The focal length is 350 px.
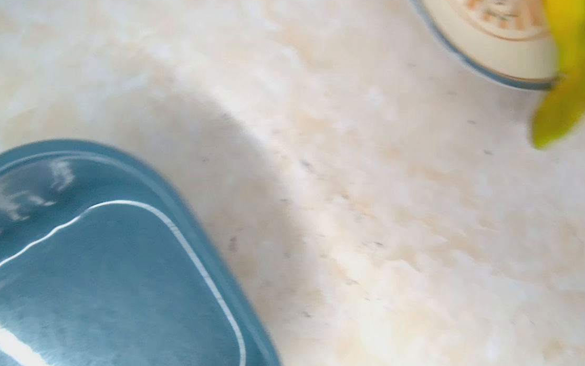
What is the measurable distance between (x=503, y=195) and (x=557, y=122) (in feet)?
0.196

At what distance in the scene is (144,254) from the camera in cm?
20.8

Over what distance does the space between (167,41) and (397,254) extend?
0.611ft

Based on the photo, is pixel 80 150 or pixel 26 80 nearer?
pixel 80 150

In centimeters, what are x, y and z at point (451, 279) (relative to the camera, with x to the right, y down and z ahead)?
(11.1, 6.3, 23.2)

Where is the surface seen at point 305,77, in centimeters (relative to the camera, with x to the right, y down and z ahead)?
(0.9, -6.0, 22.9)

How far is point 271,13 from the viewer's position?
230 mm

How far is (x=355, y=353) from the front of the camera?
22.0cm

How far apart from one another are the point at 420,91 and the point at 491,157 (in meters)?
0.067

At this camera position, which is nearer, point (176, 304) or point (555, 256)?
point (176, 304)

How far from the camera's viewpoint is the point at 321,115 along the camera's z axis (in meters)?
0.229

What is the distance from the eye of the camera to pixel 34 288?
200 millimetres

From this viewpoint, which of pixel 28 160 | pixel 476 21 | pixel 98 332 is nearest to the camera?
pixel 28 160

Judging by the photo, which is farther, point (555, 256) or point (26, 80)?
point (555, 256)

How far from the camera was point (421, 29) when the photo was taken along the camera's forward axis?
242mm

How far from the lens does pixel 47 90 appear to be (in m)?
0.211

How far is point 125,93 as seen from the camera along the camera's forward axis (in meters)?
0.216

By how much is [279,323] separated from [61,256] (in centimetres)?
12.8

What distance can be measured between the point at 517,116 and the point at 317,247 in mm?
168

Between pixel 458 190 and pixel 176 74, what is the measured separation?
19.3 centimetres

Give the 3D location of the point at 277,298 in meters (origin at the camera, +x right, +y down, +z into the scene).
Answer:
(-0.009, 0.069, 0.217)

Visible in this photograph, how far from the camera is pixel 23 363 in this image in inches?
7.69

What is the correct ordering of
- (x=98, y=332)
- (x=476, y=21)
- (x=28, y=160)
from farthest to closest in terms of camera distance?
(x=476, y=21)
(x=98, y=332)
(x=28, y=160)
